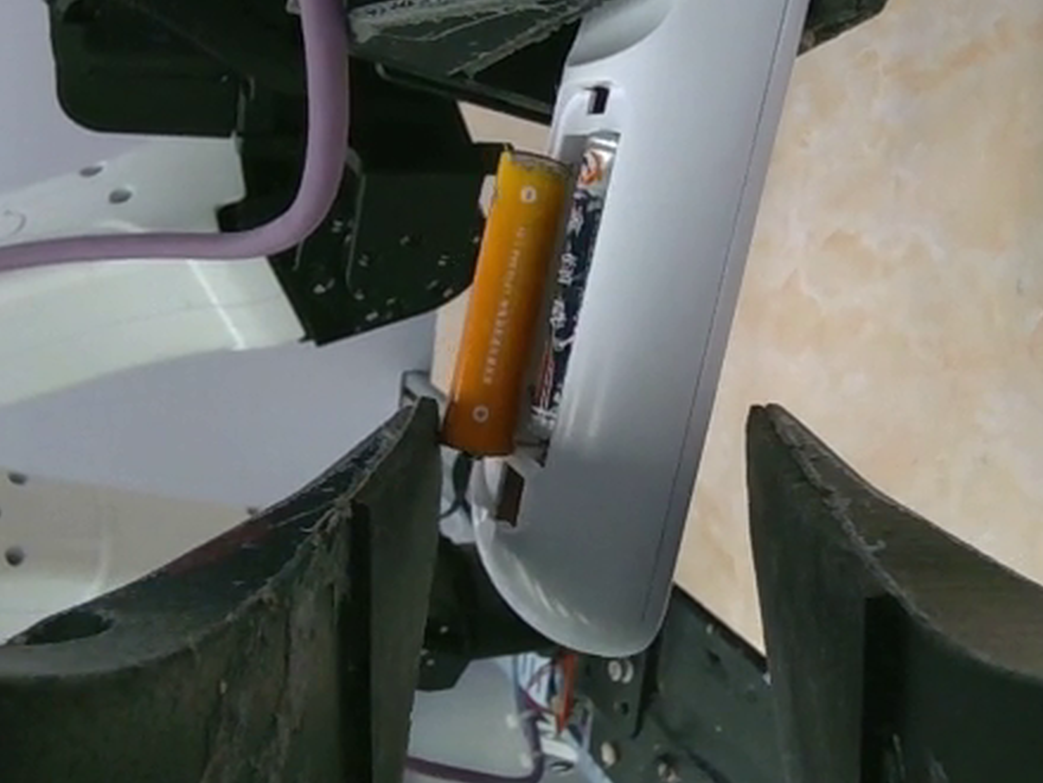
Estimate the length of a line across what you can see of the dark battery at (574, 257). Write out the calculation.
Real size ≈ 4.0 cm
Edge pixels: (536, 429), (602, 135)
Apparent size = √((602 - 536)² + (429 - 135)²) = 301 px
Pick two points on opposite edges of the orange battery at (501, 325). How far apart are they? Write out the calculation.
Real size ≈ 4.2 cm
Edge pixels: (473, 454), (539, 155)
Apparent size = √((539 - 473)² + (454 - 155)²) = 306 px
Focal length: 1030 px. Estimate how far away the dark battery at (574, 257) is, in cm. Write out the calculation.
Depth = focal length · real size / apparent size = 1030 · 4.0 / 301 = 13.7 cm
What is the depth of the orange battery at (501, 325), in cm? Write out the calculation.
Depth = focal length · real size / apparent size = 1030 · 4.2 / 306 = 14.1 cm
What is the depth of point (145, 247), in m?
0.291
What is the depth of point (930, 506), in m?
0.359
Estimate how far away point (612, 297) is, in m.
0.129
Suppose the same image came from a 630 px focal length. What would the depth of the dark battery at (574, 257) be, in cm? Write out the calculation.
Depth = focal length · real size / apparent size = 630 · 4.0 / 301 = 8.4 cm
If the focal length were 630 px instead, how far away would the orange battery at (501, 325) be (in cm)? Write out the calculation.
Depth = focal length · real size / apparent size = 630 · 4.2 / 306 = 8.6 cm
